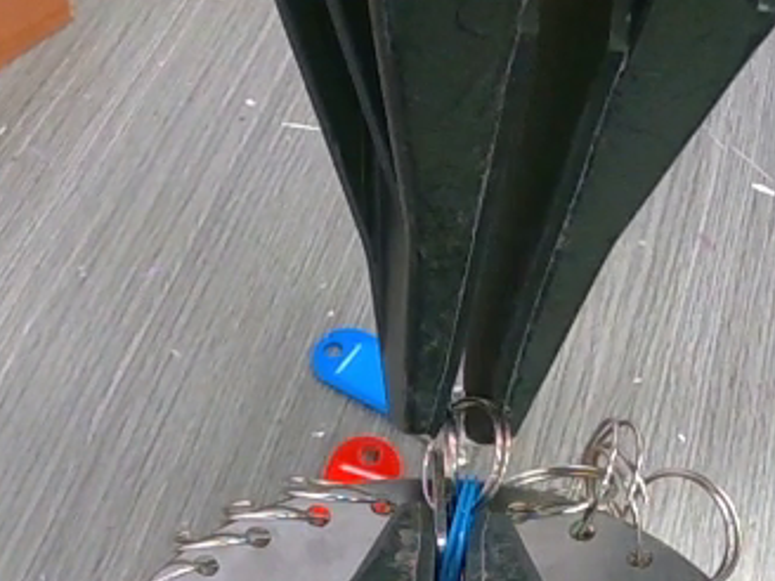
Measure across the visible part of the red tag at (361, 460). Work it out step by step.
Real size ≈ 2.1 cm
Opposite edges: (329, 460), (400, 460)
Apparent size = 400 - 329 = 71 px
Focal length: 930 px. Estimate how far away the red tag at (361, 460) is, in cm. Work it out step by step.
Depth = focal length * real size / apparent size = 930 * 2.1 / 71 = 27.5 cm
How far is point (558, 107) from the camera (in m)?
0.106
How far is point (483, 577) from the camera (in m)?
0.109
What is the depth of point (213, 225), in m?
0.323
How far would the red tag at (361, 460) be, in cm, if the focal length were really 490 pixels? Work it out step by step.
Depth = focal length * real size / apparent size = 490 * 2.1 / 71 = 14.5 cm
